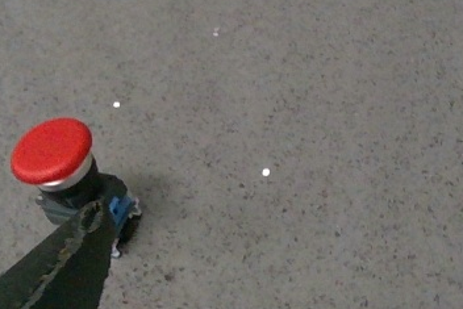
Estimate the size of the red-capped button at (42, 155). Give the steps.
Physical size ≈ 3.7 cm
Endpoints: (14, 170), (90, 132)
Apparent size = √((90 - 14)² + (170 - 132)²) = 85 px
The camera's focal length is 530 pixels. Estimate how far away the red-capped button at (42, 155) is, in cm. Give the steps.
Depth = focal length × physical size / apparent size = 530 × 3.7 / 85 = 23.1 cm
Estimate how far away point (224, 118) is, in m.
0.352
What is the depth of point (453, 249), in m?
0.263
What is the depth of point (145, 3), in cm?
46.9
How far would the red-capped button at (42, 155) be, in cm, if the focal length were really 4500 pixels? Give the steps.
Depth = focal length × physical size / apparent size = 4500 × 3.7 / 85 = 195.9 cm
